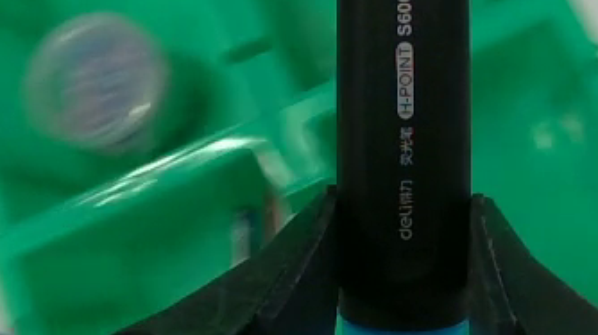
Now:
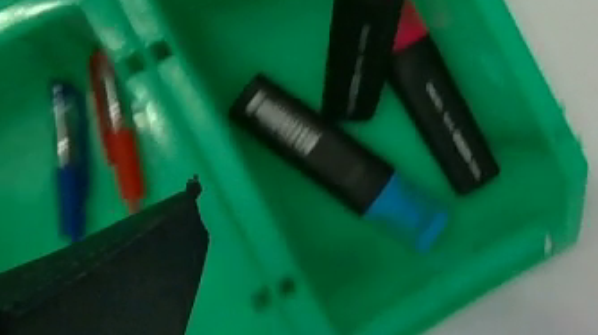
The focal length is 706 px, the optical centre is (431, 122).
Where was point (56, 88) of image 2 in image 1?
[239, 214]
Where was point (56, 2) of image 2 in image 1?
[245, 142]
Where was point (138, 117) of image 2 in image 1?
hidden
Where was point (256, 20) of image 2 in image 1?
hidden
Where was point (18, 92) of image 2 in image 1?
[208, 217]
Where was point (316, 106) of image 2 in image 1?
hidden
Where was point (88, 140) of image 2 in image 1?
hidden
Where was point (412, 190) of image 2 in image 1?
out of view
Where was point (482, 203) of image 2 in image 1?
out of view
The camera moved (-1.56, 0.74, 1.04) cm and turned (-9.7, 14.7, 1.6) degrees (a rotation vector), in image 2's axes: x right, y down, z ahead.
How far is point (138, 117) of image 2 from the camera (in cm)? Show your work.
In image 1: hidden, so can't triangulate
Estimated depth ≈ 29.5 cm
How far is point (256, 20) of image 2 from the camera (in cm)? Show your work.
In image 1: hidden, so can't triangulate
Estimated depth ≈ 31.3 cm
